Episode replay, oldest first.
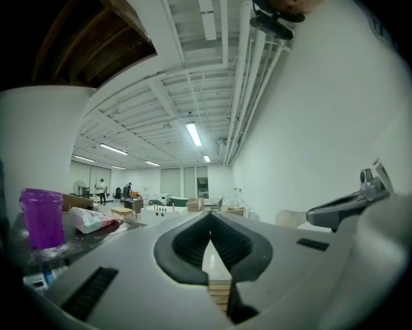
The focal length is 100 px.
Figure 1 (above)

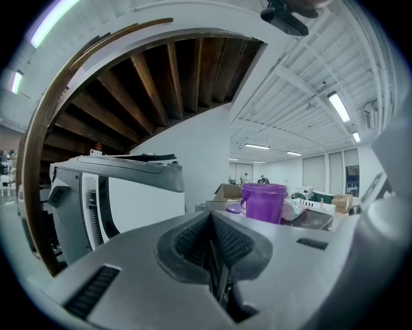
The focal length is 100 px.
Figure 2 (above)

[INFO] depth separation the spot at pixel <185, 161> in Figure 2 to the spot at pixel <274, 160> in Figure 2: 3.4 m
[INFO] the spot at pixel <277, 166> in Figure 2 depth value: 5.0 m
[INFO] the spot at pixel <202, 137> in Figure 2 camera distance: 1.7 m
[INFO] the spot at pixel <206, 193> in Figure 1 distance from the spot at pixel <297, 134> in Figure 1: 4.4 m
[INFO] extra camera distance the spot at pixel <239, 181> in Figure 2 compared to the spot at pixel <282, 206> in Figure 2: 5.0 m
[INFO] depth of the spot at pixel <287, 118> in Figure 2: 2.1 m
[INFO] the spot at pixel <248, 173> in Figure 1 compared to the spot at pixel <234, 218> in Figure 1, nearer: the spot at pixel <234, 218> in Figure 1
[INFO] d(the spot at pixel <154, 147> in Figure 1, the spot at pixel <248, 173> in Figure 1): 3.5 m
